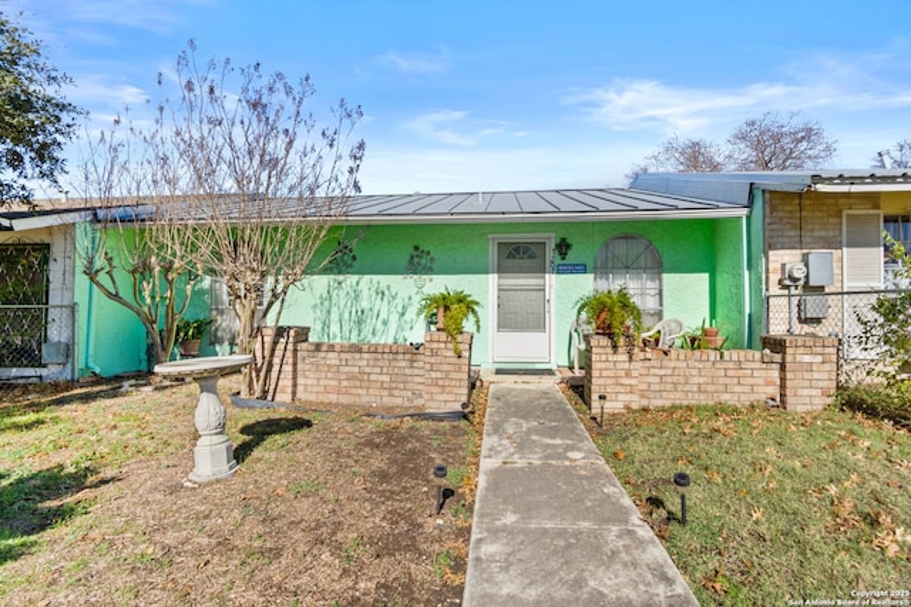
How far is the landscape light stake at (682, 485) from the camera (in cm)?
299.6
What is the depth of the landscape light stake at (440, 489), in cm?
321.9
